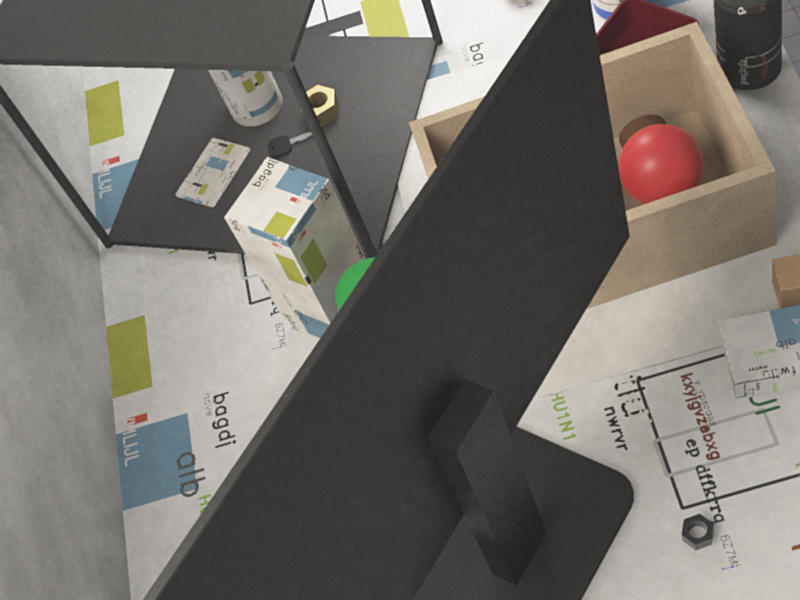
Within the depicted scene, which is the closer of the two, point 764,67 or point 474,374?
point 474,374

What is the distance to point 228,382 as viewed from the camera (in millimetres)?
1404

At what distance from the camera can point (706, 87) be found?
1352 mm

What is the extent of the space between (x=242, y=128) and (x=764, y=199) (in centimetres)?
61.0

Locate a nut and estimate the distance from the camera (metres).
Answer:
[326,109], 1.533 metres

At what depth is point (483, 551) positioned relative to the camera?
117.1cm

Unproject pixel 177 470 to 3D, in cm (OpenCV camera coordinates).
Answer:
(-22.1, 16.9, 136.2)

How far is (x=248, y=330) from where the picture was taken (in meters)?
1.43

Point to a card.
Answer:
(213, 172)

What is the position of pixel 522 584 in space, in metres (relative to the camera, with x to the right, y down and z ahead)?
(0.108, 0.250, 1.206)

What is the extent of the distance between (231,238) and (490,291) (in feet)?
1.81

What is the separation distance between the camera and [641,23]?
1.52m

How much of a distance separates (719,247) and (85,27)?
24.90 inches

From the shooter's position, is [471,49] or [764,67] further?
[471,49]

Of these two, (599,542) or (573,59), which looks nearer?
(573,59)

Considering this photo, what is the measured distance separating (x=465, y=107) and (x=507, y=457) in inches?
16.77

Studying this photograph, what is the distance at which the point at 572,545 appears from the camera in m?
1.21

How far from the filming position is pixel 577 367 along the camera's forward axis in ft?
4.32

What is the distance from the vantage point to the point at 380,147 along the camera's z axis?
1.51 meters
